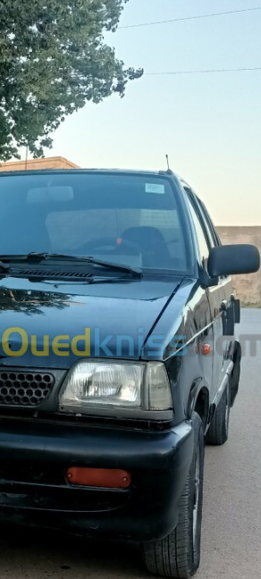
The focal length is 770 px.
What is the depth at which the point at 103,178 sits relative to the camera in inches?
160

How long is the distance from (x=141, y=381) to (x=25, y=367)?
390mm

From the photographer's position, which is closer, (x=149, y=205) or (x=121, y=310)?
(x=121, y=310)

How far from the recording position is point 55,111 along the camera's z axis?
74.8ft

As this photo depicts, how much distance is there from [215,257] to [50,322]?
1217mm

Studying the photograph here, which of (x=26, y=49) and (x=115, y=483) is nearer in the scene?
(x=115, y=483)

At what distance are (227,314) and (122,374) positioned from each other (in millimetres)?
2567

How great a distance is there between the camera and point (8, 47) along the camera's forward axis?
68.2 ft

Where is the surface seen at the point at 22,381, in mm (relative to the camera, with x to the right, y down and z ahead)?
(-361, 310, 2581)

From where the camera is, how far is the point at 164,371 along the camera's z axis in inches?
103

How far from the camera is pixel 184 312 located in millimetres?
2963

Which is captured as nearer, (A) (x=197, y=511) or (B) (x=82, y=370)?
(B) (x=82, y=370)

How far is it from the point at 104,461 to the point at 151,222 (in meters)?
1.61

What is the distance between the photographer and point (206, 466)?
4777 mm

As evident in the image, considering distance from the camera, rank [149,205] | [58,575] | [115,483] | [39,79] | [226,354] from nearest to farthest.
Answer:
1. [115,483]
2. [58,575]
3. [149,205]
4. [226,354]
5. [39,79]

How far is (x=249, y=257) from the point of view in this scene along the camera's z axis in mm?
3768

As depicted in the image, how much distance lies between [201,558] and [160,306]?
1171 millimetres

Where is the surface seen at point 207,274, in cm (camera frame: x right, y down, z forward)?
(38, -7, 378)

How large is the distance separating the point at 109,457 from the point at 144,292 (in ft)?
2.80

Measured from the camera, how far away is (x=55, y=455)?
249 cm

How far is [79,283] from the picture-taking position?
3223 mm

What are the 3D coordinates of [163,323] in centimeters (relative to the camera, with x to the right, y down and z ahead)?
(12, 12, 276)

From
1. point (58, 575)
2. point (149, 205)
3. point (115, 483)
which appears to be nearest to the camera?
point (115, 483)
